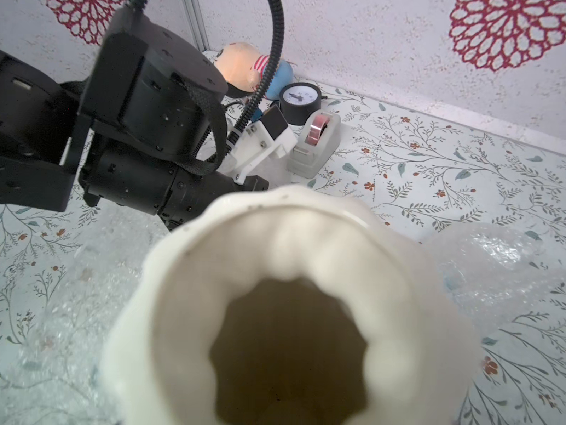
[request] Range to the point at 494,239? (in m) Use a full sentence.
[reply] From the lens, the point at 494,239 is about 0.318 m away.
[request] Range to the beige tape dispenser near 315,143? (in m) Use a full sentence.
[reply] From the lens, the beige tape dispenser near 315,143 is about 0.397 m away.
[request] Range to the point at 103,119? (in m) Use a full sentence.
[reply] From the lens, the point at 103,119 is about 0.152 m away.
[request] Range to the point at 508,206? (in m) Use a full sentence.
[reply] From the lens, the point at 508,206 is about 0.347 m away.
